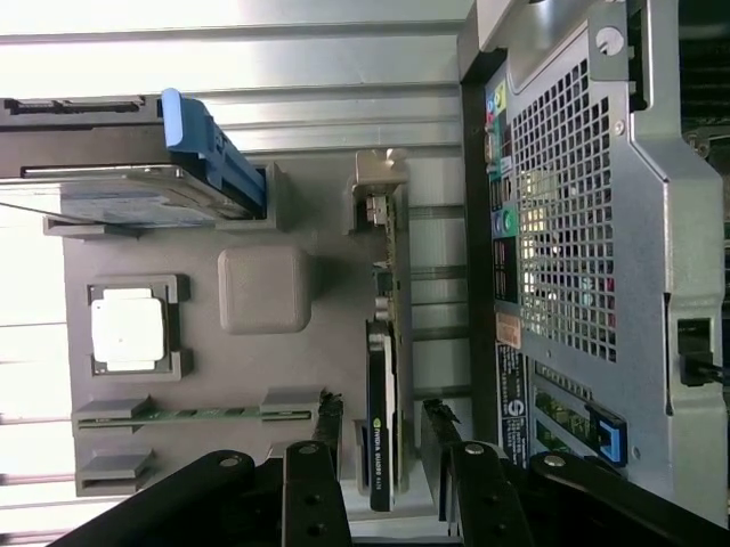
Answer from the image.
### Give me the depth of pixel (200,54). Give it in meters.
0.286 m.

### Tell me the distance between the camera and pixel (143,348). Give it in meters.
0.266 m.

### Distance of pixel (106,473) from the lens, in meters?
0.260 m.

### I want to know how far pixel (210,305) is from the camera. Give it in meters.
0.283 m.

